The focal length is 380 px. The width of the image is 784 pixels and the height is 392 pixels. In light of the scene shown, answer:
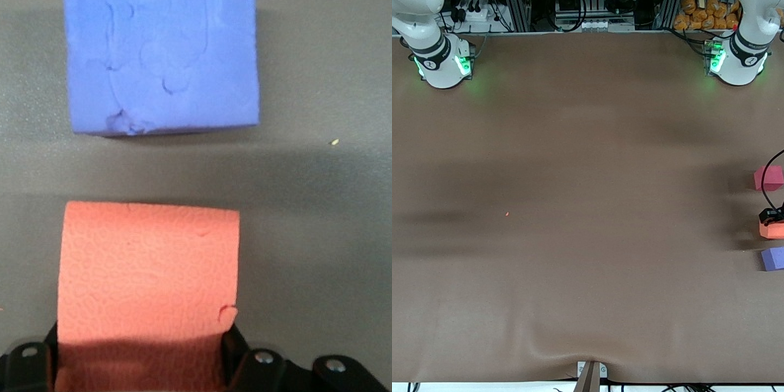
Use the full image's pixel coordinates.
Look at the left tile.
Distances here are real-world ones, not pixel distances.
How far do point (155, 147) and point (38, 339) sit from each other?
4.42 inches

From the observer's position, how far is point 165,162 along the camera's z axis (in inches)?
7.17

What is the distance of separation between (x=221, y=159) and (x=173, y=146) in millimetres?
24

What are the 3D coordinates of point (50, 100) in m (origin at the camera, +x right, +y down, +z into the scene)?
(-0.068, -0.044, 0.173)

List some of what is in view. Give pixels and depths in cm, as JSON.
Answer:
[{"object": "purple-blue cube", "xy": [159, 41], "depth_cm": 12.3}]

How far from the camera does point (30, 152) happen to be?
0.175 meters

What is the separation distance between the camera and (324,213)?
19.3 centimetres

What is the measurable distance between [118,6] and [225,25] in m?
0.035

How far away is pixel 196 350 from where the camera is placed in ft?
0.409

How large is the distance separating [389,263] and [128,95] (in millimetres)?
156

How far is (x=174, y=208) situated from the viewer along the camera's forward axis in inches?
5.13

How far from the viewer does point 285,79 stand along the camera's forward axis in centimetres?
18.2

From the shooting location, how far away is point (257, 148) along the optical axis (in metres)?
0.185

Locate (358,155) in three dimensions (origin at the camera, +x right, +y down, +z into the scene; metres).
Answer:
(0.079, -0.020, 0.190)

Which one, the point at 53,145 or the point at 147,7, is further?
the point at 53,145

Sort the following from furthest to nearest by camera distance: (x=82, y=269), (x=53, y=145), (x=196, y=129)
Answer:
(x=53, y=145) > (x=196, y=129) > (x=82, y=269)

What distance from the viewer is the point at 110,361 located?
120 millimetres
